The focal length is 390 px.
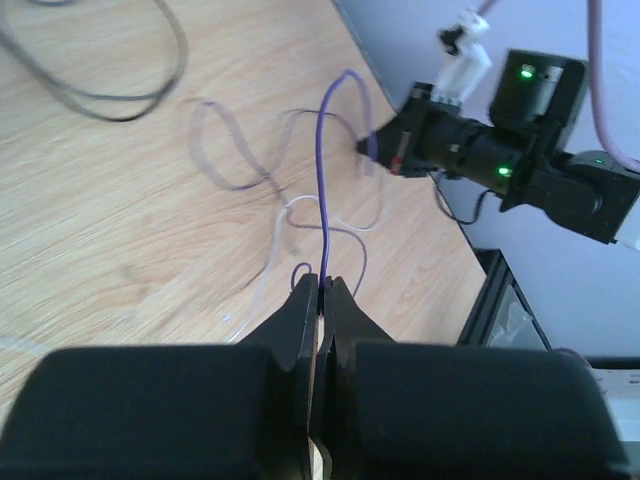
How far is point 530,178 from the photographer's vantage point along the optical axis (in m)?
0.335

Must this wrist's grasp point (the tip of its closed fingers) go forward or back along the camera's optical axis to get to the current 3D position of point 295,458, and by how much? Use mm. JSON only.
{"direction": "back", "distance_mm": 82}

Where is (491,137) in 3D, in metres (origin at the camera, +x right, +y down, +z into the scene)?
(0.159, -0.096, 0.361)

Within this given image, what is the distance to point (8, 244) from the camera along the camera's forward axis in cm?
25.4

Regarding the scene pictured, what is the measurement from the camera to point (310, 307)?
10.6 cm

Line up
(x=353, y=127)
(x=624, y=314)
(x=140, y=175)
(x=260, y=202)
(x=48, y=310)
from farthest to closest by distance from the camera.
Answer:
(x=624, y=314) → (x=353, y=127) → (x=260, y=202) → (x=140, y=175) → (x=48, y=310)

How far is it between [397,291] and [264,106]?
0.902ft

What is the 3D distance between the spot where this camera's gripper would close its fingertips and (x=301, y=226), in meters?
0.273

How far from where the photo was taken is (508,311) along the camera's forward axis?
0.675m

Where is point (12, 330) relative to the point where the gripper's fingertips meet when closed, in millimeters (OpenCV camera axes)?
(-190, 39, 97)

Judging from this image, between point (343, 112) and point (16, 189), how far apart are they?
0.363 metres

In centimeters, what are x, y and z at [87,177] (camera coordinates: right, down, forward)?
(-17.6, -4.8, 29.3)

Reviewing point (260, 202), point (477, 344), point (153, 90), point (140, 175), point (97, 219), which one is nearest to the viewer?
point (97, 219)

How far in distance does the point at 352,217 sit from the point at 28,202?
1.044 ft

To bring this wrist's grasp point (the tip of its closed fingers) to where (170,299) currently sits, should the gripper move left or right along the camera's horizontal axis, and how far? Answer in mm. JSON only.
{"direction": "left", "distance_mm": 115}

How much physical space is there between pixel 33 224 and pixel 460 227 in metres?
0.584

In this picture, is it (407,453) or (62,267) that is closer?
(407,453)

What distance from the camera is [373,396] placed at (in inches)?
1.25

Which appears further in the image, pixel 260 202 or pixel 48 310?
pixel 260 202

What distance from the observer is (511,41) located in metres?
0.519

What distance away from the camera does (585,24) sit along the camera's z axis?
46.8cm

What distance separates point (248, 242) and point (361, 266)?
153mm

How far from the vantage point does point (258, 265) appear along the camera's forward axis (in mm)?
375

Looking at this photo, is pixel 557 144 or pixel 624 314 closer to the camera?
pixel 557 144

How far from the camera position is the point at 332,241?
44.6 cm

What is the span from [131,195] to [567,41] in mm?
538

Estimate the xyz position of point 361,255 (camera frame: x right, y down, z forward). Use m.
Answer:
(0.049, 0.018, 0.472)
